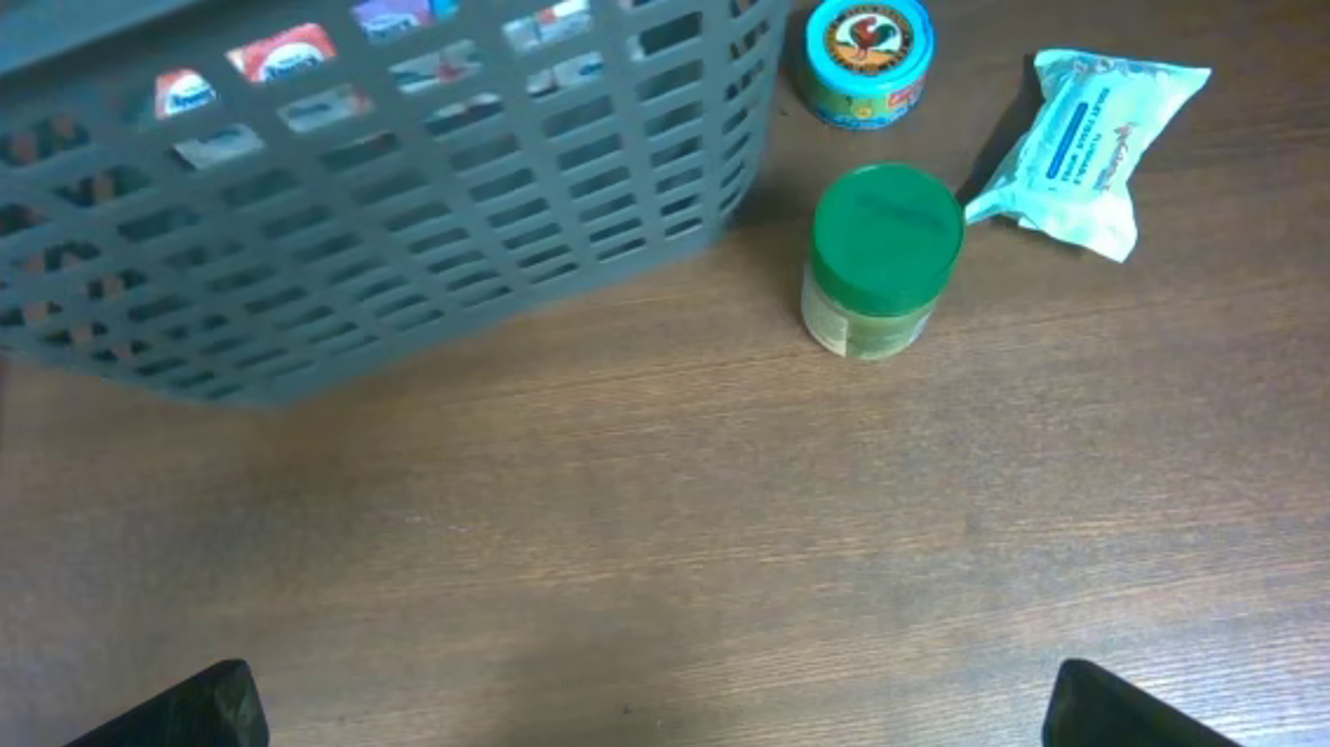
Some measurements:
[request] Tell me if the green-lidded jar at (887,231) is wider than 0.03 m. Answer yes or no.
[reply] yes
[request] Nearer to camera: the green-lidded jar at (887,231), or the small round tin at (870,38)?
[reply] the green-lidded jar
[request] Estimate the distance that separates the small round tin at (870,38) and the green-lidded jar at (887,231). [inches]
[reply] roughly 6.3 in
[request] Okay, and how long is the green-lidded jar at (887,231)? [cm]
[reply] roughly 9.7 cm
